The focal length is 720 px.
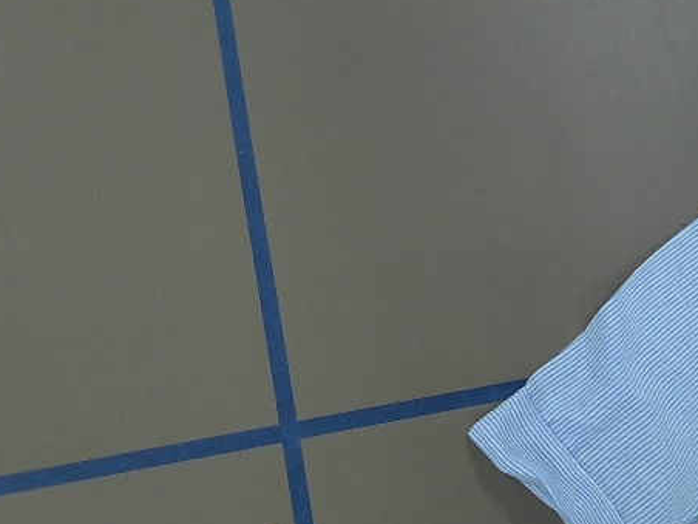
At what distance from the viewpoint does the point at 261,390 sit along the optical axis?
1.314ft

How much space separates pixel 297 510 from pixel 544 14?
1.108 ft

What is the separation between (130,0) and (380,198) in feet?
0.627

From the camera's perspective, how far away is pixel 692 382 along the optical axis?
40.9 cm

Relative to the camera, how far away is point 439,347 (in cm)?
41.0

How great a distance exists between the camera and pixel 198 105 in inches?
17.09

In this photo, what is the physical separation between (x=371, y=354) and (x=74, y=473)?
170 mm

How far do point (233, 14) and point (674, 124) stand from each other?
0.925ft

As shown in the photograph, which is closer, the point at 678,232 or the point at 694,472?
the point at 694,472

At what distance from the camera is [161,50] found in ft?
1.446

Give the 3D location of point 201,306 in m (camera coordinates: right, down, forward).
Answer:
(-0.082, 0.025, 0.409)

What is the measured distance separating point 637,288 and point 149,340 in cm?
28.4

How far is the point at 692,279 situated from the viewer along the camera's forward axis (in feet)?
1.387

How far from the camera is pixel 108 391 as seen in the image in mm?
397

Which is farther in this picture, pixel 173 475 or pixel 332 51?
pixel 332 51

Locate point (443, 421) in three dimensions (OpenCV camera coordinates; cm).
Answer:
(5.4, 9.0, 40.1)

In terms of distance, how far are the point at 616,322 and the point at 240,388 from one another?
0.218 meters

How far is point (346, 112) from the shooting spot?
0.438 m

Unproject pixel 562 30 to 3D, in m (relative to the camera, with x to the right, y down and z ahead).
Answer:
(0.136, -0.148, 0.456)

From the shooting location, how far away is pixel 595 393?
0.399m

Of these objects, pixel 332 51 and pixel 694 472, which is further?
pixel 332 51
